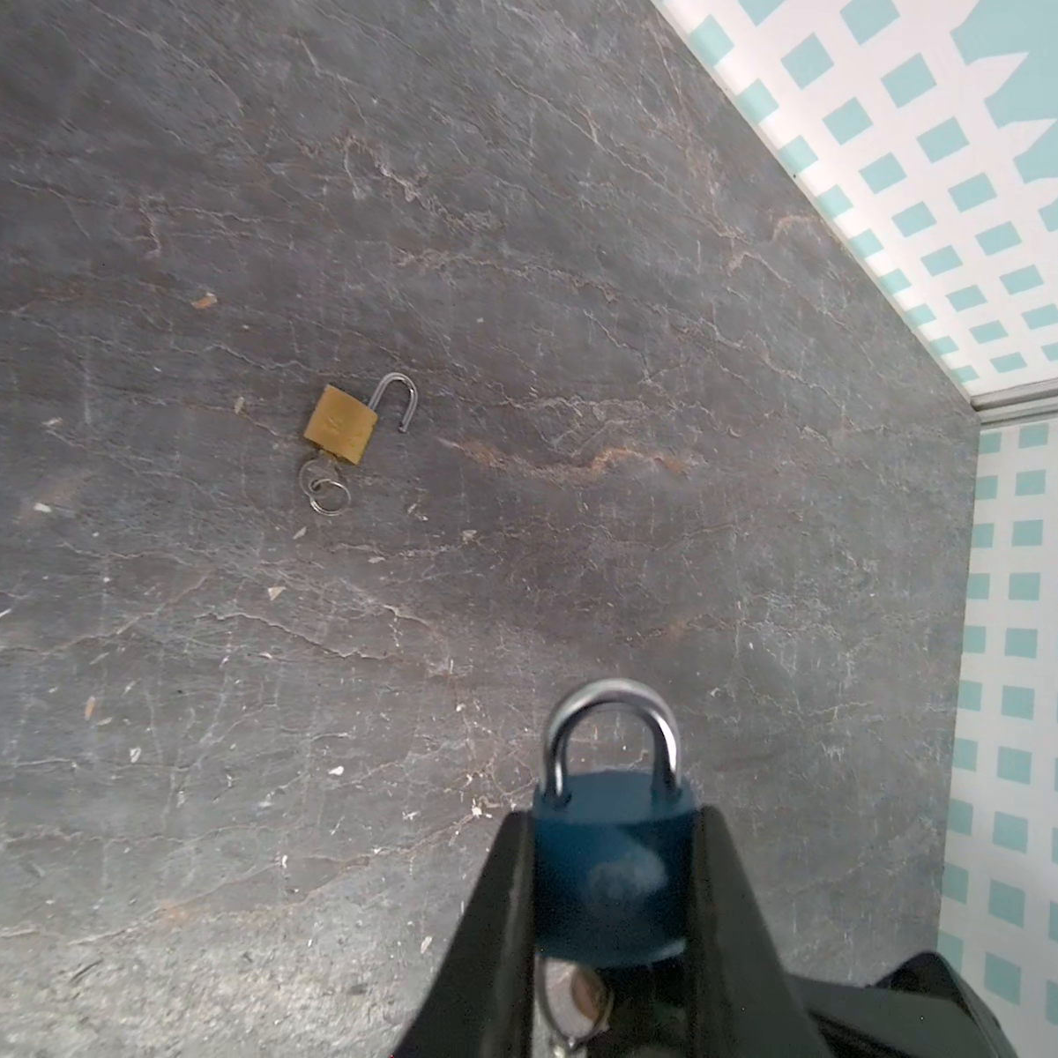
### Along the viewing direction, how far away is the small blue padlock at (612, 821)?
8.4 cm

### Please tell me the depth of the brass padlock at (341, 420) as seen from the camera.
25.5 cm

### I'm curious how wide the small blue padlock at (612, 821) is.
2.3 cm

